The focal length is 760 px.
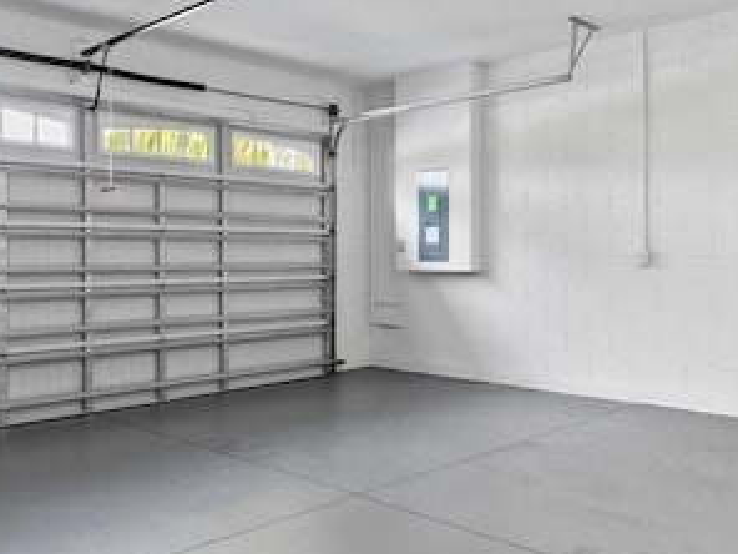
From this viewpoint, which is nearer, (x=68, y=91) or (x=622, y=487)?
(x=622, y=487)

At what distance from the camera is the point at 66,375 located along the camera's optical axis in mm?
6157

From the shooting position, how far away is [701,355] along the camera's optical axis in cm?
586

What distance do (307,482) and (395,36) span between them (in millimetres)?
3853

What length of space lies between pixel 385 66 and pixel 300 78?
0.92 m

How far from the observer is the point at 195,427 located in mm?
5643

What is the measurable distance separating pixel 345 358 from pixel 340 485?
4.06 m

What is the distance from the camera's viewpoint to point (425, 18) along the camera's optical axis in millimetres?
5884

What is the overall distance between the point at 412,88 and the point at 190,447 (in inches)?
169

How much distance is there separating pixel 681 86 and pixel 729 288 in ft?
5.41

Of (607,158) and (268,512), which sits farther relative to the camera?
(607,158)

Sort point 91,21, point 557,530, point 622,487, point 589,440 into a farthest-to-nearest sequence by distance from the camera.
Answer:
point 91,21 → point 589,440 → point 622,487 → point 557,530

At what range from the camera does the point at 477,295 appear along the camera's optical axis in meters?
7.42

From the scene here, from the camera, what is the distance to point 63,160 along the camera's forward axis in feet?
20.0

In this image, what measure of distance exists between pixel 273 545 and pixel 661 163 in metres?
4.44

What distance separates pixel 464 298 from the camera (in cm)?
753

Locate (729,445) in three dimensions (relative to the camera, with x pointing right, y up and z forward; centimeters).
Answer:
(235, -109, 483)

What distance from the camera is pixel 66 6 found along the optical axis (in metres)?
5.62

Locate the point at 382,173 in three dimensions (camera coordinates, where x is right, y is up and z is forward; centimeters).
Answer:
(17, 113, 824)

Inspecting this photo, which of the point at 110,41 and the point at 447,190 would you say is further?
the point at 447,190

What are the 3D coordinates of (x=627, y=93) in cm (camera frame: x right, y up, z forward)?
(218, 155, 626)

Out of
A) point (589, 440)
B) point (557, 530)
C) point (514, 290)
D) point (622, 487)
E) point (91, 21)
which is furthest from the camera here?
point (514, 290)

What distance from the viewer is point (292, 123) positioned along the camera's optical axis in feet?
25.0
